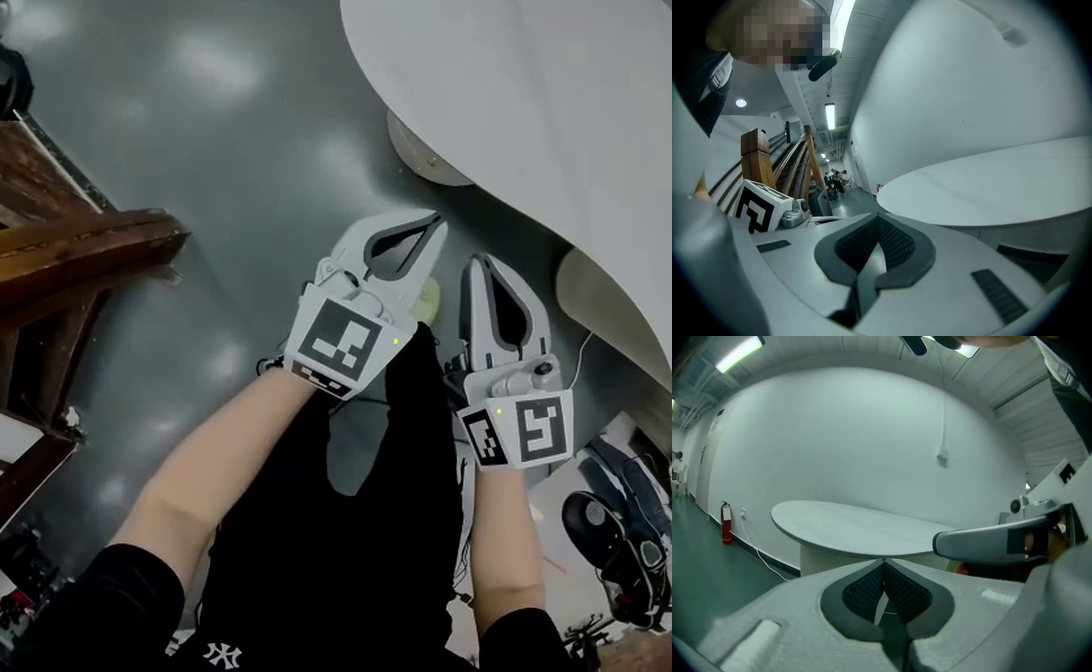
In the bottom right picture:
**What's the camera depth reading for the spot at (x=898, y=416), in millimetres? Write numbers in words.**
Seven hundred fifty-seven millimetres.

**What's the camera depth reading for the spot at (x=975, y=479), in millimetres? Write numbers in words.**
Eight hundred forty-seven millimetres.

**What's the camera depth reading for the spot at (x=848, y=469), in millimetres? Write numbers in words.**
Seven hundred fifty-three millimetres.

